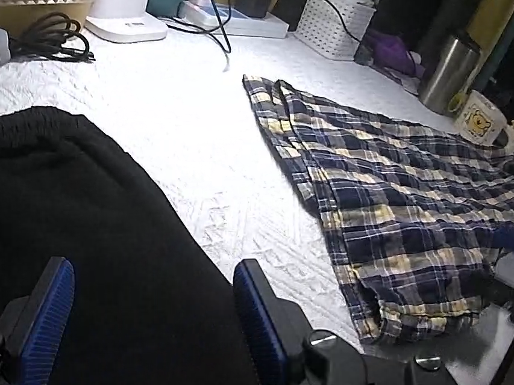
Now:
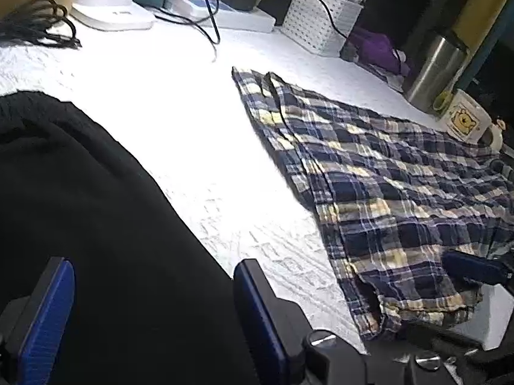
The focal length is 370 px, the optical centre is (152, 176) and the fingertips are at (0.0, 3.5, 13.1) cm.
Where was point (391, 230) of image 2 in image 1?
[395, 236]
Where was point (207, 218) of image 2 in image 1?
[212, 225]
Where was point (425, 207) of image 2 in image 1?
[432, 212]
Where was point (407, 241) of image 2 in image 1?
[411, 247]
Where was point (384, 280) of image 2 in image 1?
[386, 285]
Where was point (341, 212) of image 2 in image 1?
[344, 219]
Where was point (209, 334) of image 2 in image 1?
[207, 335]
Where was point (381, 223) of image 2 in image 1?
[384, 229]
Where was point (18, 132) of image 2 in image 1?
[30, 147]
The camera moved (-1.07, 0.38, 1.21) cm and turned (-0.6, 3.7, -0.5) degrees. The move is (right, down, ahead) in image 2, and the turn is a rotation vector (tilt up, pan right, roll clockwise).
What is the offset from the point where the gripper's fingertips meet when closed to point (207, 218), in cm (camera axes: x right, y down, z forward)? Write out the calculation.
Match in image 1: (212, 225)
Lens distortion: small
With the camera's turn undone = (212, 225) rotated by (0.6, -3.7, 0.5) degrees = (187, 221)
Shift in x = 187 − 207 = -20 px
Pixels from centre = 187 − 152 = 35 px
Depth = (focal length × move right − pixels from centre × move ahead) / shift = (370 × (-1.07) − 35 × 1.21) / (-20) = (-395.9 − 42.35) / (-20) = -438.25 / (-20) = 21.9 cm
Right of the camera = (x − centre x) × depth / focal length = (207 − 152) × 21.9 / 370 = 3.3 cm
Down from the camera = (y − centre y) × depth / focal length = (218 − 176) × 21.9 / 370 = 2.5 cm
Offset = (right, down, depth) − fingertips = (3.3, 2.5, 21.9) − (0.0, 3.5, 13.1) = (3.3, -1.0, 8.8) cm
Between the fingers? no
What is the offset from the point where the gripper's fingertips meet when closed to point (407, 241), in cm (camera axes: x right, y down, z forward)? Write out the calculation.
Match in image 1: (411, 247)
Lens distortion: noticeable, but triangulation still works here
With the camera's turn undone = (411, 247) rotated by (0.6, -3.7, 0.5) degrees = (376, 242)
Shift in x = 376 − 407 = -31 px
Pixels from centre = 376 − 152 = 224 px
Depth = (focal length × move right − pixels from centre × move ahead) / shift = (370 × (-1.07) − 224 × 1.21) / (-31) = (-395.9 − 271.04) / (-31) = -666.94 / (-31) = 21.5 cm
Right of the camera ≈ 18.2 cm
Down from the camera ≈ 4.7 cm
Offset = (right, down, depth) − fingertips = (18.2, 4.7, 21.5) − (0.0, 3.5, 13.1) = (18.2, 1.2, 8.4) cm
Between the fingers? no
